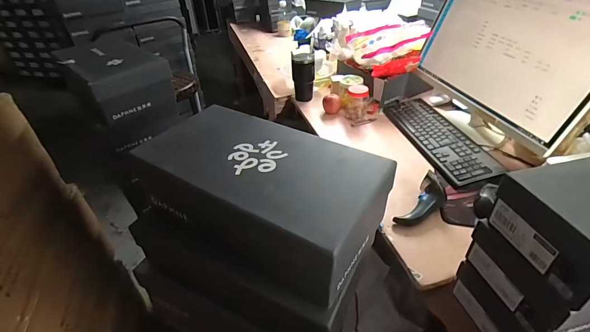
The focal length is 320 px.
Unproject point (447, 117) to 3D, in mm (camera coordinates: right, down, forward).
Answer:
(514, -165, 1072)

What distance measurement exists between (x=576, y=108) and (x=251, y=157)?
74.4cm

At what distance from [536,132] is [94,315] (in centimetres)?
128.8

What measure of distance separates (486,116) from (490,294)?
553 mm

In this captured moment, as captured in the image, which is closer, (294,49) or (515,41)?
(515,41)

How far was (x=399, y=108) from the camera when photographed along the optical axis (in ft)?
3.715

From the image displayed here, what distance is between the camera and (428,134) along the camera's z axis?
3.219ft

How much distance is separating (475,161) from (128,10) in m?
1.919

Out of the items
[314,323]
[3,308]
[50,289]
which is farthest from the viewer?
[50,289]

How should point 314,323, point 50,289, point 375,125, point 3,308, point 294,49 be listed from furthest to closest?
point 294,49
point 375,125
point 50,289
point 3,308
point 314,323

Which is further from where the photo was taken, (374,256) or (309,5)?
(309,5)

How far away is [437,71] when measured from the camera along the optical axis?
3.391 feet

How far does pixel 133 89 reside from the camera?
672mm

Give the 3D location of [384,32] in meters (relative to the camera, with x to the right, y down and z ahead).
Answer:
(0.345, -0.513, 1.222)

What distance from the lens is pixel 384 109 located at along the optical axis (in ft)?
3.800

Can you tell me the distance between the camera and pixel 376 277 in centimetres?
96.2

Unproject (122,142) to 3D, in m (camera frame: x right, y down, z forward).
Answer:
(-0.398, -0.055, 0.730)

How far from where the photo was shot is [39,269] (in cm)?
71.8

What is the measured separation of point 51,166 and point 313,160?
916 mm

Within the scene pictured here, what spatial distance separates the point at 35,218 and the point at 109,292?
340 mm

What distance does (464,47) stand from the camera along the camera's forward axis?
37.53 inches

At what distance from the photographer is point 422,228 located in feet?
2.401

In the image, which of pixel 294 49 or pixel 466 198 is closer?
pixel 466 198
